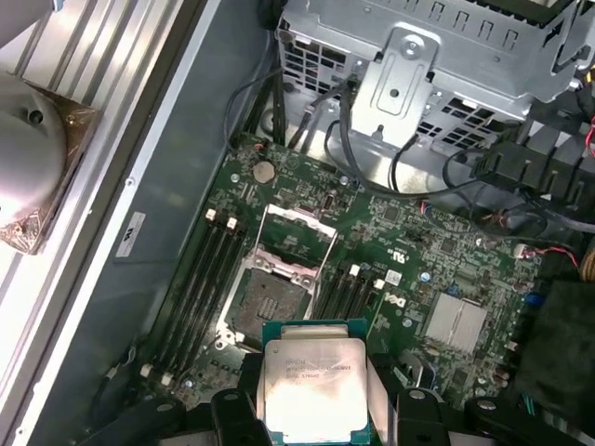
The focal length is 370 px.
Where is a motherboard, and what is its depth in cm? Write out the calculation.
Position in the image: (292, 242)
Endpoints: (184, 255), (506, 385)
Size in pixels = √((506 - 184)² + (385 - 255)²) = 347 px
Real size ≈ 30.9 cm
Distance from the camera = focal length · real size / size in pixels = 370 · 30.9 / 347 = 32.9 cm
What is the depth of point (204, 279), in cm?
33.5
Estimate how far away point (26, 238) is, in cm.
35.6
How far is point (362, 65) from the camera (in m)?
0.28
